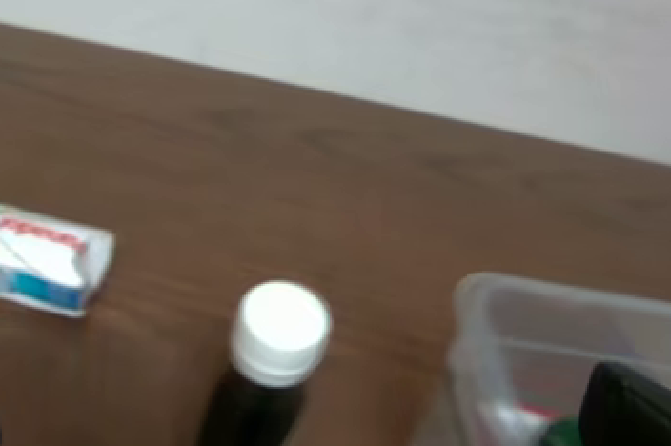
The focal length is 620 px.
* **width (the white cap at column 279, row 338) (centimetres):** 3
